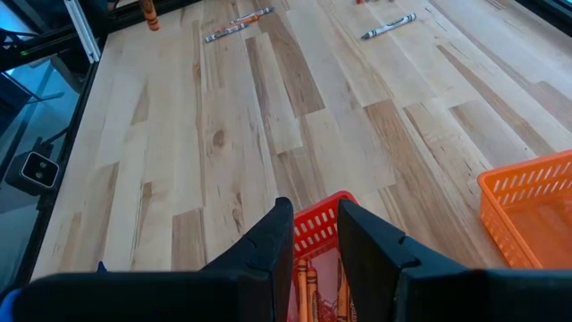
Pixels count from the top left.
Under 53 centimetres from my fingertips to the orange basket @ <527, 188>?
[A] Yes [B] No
A
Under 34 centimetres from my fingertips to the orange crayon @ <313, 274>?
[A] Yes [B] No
A
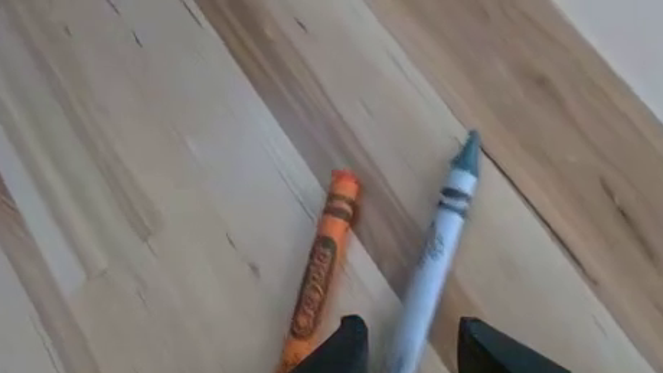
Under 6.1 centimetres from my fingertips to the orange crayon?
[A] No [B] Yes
B
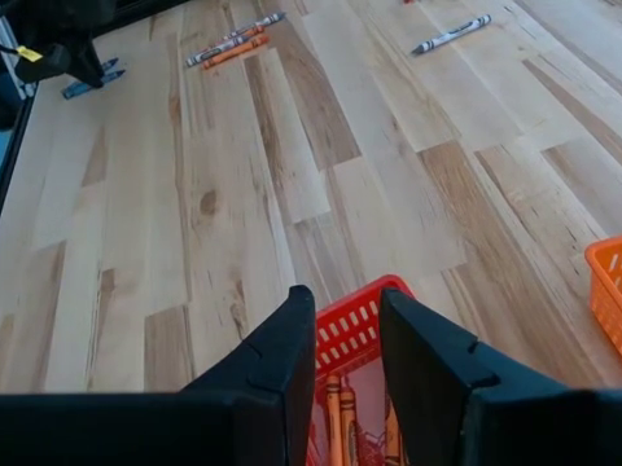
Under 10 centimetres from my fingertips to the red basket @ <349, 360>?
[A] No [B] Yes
A
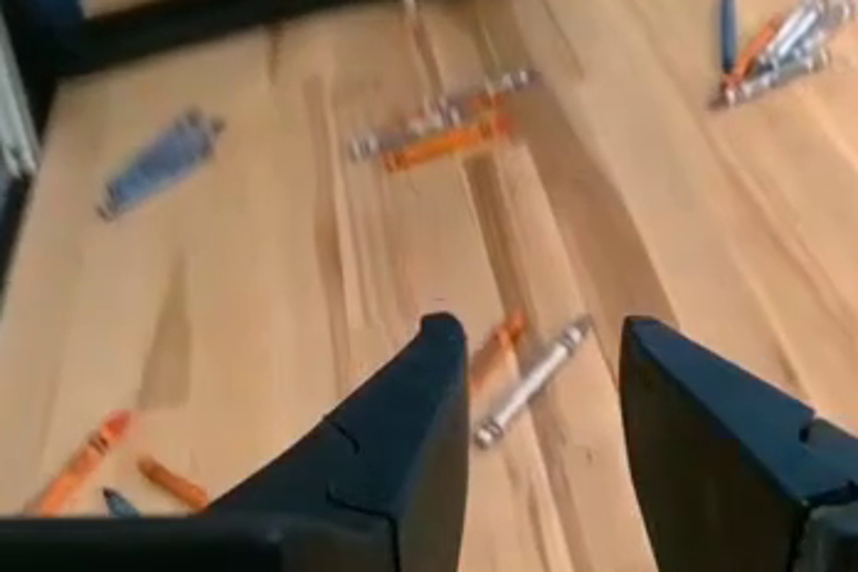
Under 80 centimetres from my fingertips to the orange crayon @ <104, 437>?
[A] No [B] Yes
B
